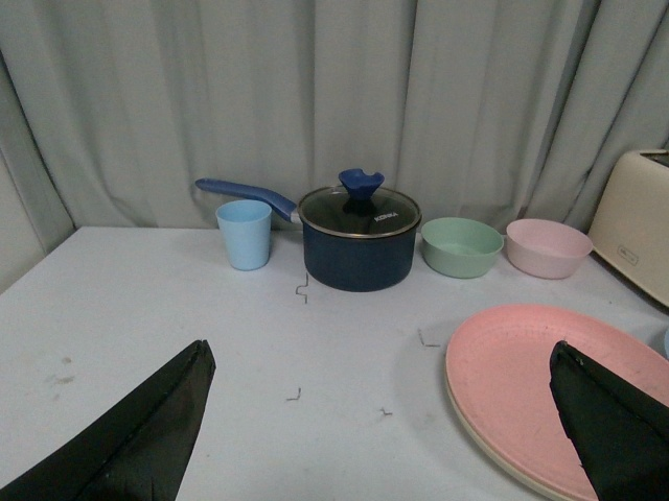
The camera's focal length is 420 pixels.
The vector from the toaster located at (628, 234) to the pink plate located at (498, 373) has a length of 33.2 cm.
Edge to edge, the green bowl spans 11.5 cm.
